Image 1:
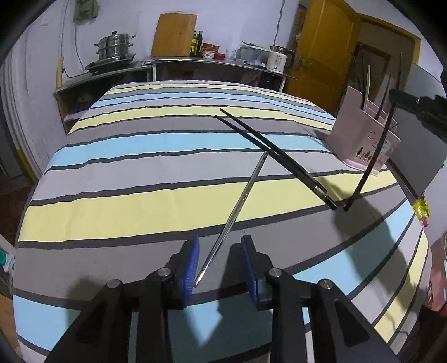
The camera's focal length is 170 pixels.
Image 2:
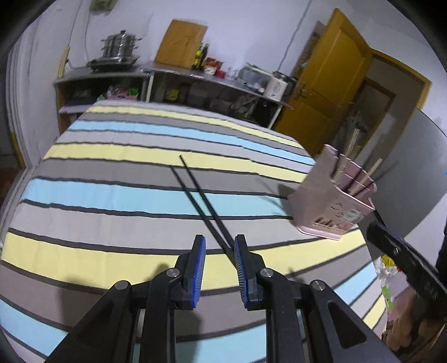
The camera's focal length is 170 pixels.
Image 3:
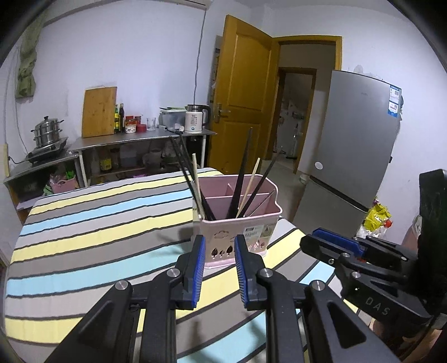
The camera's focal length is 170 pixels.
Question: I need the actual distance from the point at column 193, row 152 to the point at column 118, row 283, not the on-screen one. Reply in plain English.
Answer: My estimate is 1.699 m.

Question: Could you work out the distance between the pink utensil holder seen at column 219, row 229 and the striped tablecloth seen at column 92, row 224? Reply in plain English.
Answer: Just about 0.326 m.

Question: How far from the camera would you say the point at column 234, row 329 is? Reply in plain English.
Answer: I'd say 0.193 m.

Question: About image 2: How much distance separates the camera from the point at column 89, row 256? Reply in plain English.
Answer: Estimated at 0.144 m.

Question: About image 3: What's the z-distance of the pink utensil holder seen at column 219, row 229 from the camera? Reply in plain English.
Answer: The pink utensil holder seen at column 219, row 229 sits about 0.258 m away.

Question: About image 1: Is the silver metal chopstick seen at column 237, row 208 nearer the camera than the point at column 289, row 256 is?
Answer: No.

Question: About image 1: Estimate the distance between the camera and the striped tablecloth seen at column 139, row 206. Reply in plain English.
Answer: Looks like 0.136 m.

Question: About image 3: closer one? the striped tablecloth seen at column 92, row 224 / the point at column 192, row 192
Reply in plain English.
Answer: The point at column 192, row 192 sits closer.

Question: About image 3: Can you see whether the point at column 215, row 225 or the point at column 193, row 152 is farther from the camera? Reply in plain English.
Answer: Probably the point at column 193, row 152.

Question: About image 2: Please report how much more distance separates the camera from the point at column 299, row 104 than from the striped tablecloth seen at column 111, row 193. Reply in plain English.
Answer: The point at column 299, row 104 is 1.095 m farther back.

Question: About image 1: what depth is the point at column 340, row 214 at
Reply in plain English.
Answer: About 0.170 m.

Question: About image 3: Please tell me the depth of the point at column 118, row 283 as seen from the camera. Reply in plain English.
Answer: 0.065 m.

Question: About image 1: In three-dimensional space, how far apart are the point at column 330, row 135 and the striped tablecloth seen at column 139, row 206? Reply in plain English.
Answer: It comes to 0.373 m.

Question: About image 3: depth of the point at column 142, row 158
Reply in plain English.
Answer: The camera is 1.461 m from the point at column 142, row 158.

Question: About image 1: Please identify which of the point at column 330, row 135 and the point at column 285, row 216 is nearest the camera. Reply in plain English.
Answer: The point at column 285, row 216.

